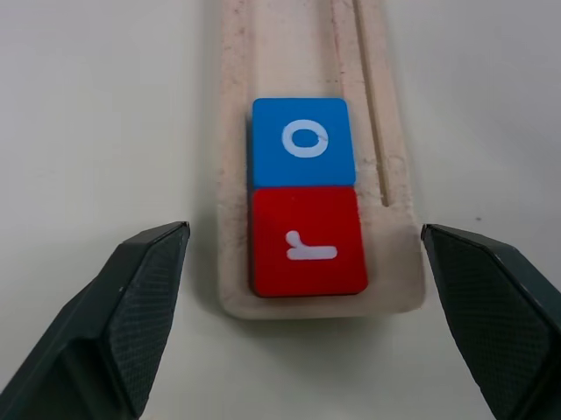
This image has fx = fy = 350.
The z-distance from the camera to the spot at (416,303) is 9.8 centimetres.
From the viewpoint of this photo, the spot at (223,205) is 10.6 centimetres away.
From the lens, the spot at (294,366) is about 10.0 centimetres away.
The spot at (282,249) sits 9.4 centimetres from the camera.
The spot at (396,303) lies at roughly 9.8 centimetres from the camera.
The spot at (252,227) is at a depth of 9.7 centimetres.
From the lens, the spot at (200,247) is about 11.4 centimetres away.
